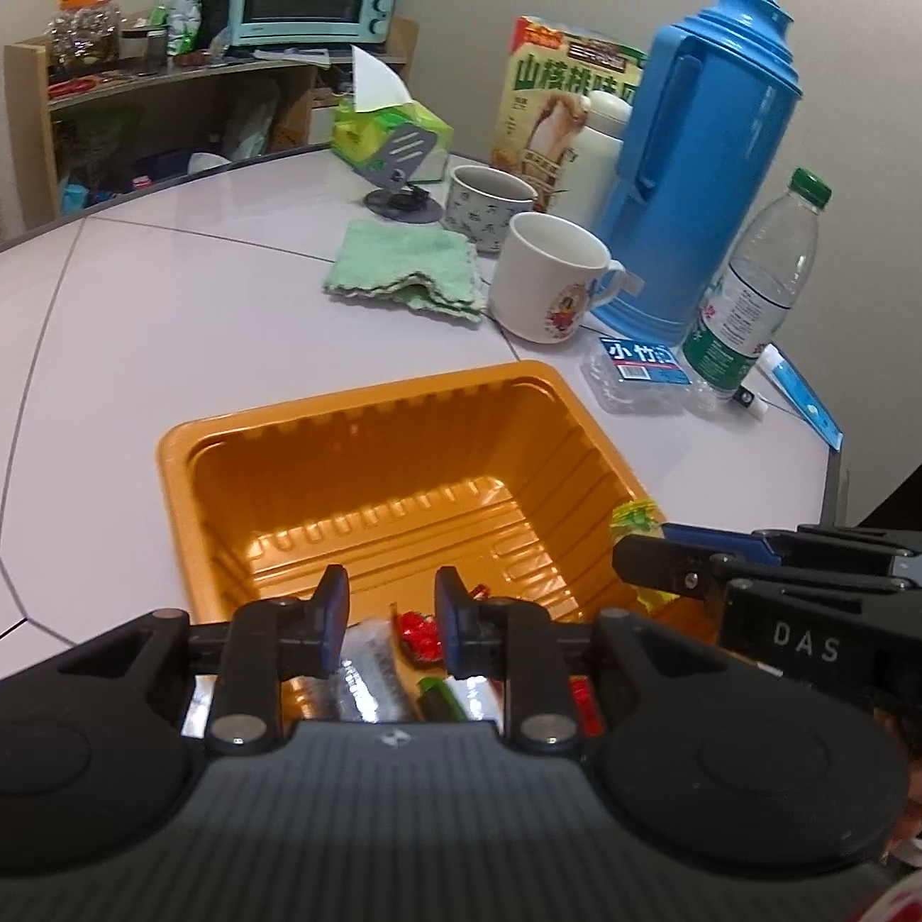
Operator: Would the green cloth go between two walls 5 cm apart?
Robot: no
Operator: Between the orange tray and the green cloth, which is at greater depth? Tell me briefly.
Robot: That would be the green cloth.
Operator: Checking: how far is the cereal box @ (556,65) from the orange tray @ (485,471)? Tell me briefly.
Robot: It comes to 48.0 cm.
